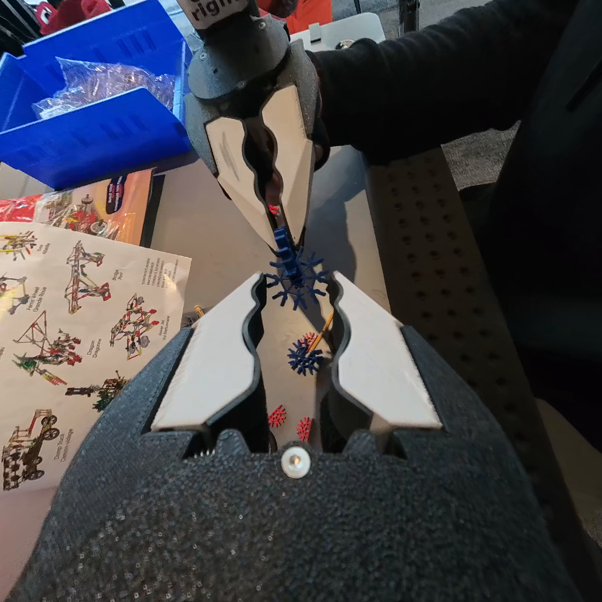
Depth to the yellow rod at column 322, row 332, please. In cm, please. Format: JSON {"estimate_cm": 27.8}
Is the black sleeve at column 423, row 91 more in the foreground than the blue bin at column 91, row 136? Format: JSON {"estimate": true}
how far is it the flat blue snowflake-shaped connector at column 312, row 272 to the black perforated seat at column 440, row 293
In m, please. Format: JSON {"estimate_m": 0.164}
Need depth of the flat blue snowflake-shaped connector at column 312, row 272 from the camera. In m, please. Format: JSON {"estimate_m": 0.152}
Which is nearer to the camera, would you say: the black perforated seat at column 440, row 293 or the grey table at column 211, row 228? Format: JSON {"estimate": "black perforated seat"}
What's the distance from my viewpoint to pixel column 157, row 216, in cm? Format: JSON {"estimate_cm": 38.3}
